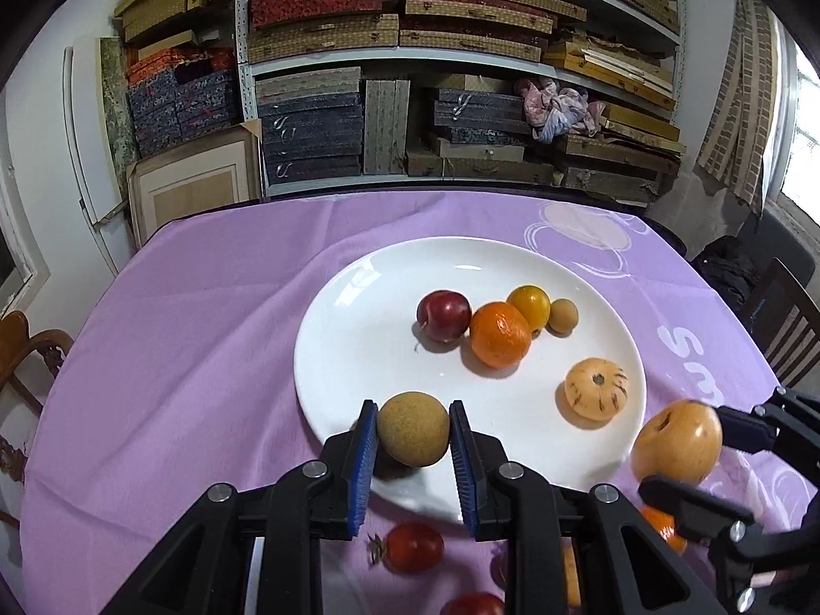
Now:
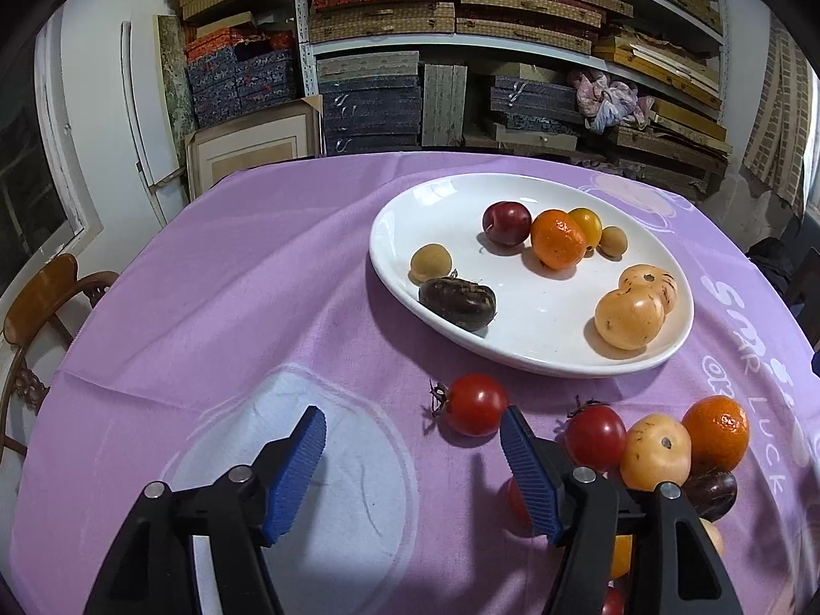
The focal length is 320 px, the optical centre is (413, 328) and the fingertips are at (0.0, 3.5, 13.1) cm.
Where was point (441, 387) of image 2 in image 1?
[377, 540]
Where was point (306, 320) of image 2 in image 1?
[245, 450]
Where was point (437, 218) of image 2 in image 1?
[363, 316]
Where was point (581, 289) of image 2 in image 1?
[526, 389]
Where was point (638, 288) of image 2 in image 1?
[586, 398]
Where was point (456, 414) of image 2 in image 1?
[396, 560]
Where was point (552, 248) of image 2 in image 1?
[492, 353]
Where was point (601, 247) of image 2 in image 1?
[550, 324]
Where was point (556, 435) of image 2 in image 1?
[494, 558]
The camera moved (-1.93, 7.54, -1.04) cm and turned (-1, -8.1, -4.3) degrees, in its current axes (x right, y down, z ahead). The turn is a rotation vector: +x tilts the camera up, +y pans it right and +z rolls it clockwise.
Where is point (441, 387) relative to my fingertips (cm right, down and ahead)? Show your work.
In image 1: (377, 540)
Lens distortion: too large to triangulate
Depth ≈ 15.0 cm
Right of the camera = (x − centre x) × depth / focal length = (441 − 413) × 15.0 / 320 = 1.3 cm
Down from the camera = (y − centre y) × depth / focal length = (387 − 328) × 15.0 / 320 = 2.8 cm
Offset = (right, down, depth) − fingertips = (1.3, 2.8, 15.0) − (0.0, 3.5, 13.1) = (1.3, -0.7, 1.9) cm
Would the fingertips close on that exact spot? no
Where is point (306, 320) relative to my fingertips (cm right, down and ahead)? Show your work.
In image 1: (245, 450)
Lens distortion: too large to triangulate
Depth ≈ 20.6 cm
Right of the camera ≈ -7.2 cm
Down from the camera ≈ -0.6 cm
Offset = (right, down, depth) − fingertips = (-7.2, -0.6, 20.6) − (0.0, 3.5, 13.1) = (-7.2, -4.1, 7.5) cm
Would the fingertips close on that exact spot? no
